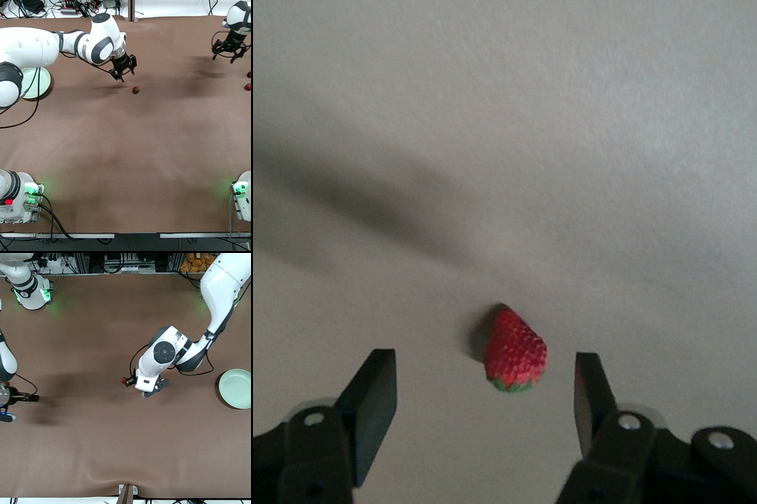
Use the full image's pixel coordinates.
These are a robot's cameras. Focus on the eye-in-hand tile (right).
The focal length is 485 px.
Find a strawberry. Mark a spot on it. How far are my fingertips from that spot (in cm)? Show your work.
Where the fingertips would meet: pixel (484, 392), depth: about 16.4 cm
Strawberry: pixel (514, 349), depth: about 21.8 cm
Forward = object depth - fingertip depth = 21.8 - 16.4 = 5.4 cm
Right of the fingertips: about 1.0 cm
Down from the fingertips: about 0.1 cm
Distance = sqrt(forward^2 + right^2 + down^2) = sqrt(5.4^2 + 1.0^2 + 0.1^2) = 5.5 cm
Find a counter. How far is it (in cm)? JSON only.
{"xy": [611, 93], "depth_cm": 21.1}
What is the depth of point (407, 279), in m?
0.229
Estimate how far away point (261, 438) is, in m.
0.113
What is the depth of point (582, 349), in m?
0.259
